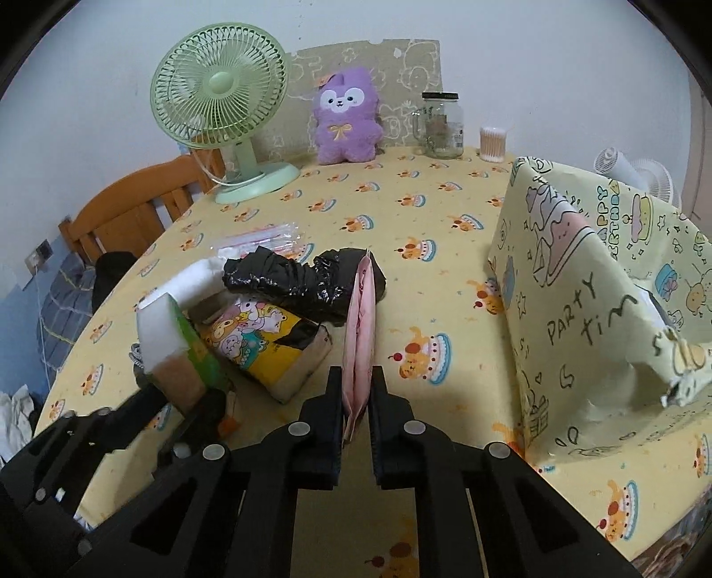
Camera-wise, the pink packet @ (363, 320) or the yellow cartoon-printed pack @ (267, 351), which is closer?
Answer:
the pink packet
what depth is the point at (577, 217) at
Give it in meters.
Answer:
0.074 m
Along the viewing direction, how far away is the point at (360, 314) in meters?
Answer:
0.111 m
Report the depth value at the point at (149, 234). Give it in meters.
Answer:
0.712 m
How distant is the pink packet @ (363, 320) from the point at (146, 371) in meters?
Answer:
0.093 m
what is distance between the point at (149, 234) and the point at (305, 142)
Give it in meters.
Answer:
0.609 m
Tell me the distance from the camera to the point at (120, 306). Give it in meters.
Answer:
0.254 m
